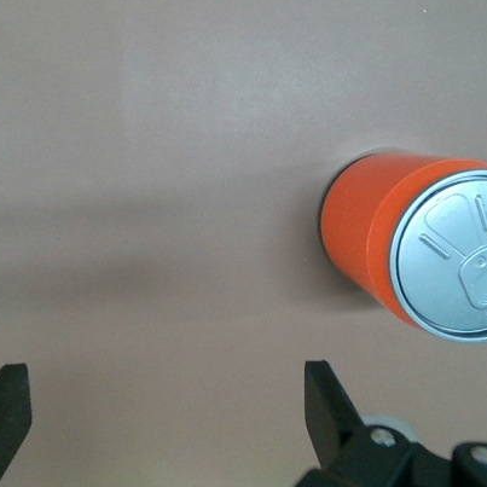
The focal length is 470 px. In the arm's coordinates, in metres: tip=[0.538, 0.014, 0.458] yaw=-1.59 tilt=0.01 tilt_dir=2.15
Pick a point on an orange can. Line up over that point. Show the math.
Orange can: pixel (438, 251)
Spot straight below the gripper: (189, 201)
Offset right in the picture ~ 0.240 m
Offset up in the picture ~ -0.028 m
Picture right, in the arm's axes = (cos(yaw), sin(yaw)) = (cos(-1.59), sin(-1.59)) = (-0.019, -1.000)
Picture up, in the arm's axes = (-sin(yaw), cos(yaw)) = (1.000, -0.019)
Move = offset right * picture right + offset up * picture up = 0.240 * (-0.019, -1.000) + (-0.028) * (1.000, -0.019) = (-0.033, -0.239) m
New position = tip + move = (0.538, 0.014) + (-0.033, -0.239) = (0.505, -0.225) m
Distance to move = sqrt((-0.033)**2 + (-0.239)**2) = 0.241 m
Lined up before the move (within 0.02 m)? 0.241 >= 0.02, so no
